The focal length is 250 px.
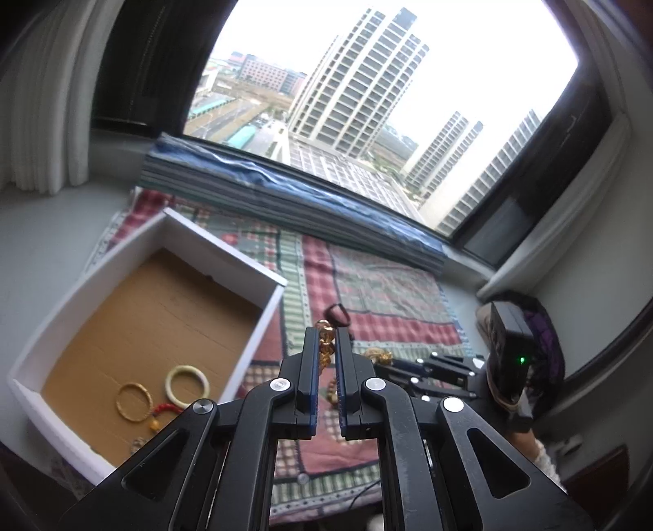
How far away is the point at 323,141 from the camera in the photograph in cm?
76.6

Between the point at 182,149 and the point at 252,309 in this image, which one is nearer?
the point at 252,309

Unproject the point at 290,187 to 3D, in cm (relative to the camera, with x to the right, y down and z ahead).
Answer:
(-10.2, -24.9, 72.7)

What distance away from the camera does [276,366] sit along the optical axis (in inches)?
18.49

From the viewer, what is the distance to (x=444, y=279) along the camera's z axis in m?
1.15

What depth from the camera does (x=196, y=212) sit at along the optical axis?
2.047ft

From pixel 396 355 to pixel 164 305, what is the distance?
58.2 centimetres

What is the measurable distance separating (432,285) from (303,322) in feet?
2.13

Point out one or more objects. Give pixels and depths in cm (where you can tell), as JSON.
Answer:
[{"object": "gold bangle", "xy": [135, 402]}, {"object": "box", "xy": [261, 327], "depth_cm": 40.6}, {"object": "cream bangle", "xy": [188, 380]}]

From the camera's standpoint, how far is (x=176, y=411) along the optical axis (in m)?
0.31

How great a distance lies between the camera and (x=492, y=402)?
17.2 centimetres

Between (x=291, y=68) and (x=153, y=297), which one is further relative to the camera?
(x=291, y=68)

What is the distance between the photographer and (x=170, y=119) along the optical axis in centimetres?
55.9

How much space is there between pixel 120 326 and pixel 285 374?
441mm

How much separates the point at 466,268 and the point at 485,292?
239 millimetres

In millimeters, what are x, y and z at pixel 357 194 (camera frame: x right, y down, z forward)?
(122, -285, 914)

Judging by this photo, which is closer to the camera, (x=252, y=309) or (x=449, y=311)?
(x=252, y=309)

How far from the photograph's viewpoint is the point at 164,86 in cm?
47.5
